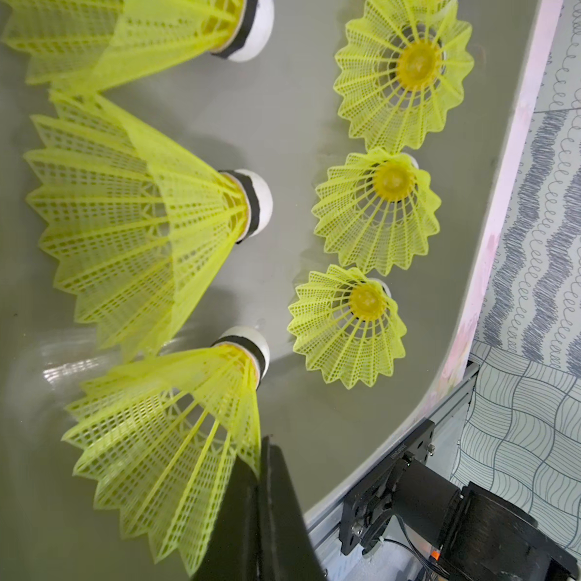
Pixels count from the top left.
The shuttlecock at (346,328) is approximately 2.4 inches in width.
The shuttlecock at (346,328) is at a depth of 8.4 inches.
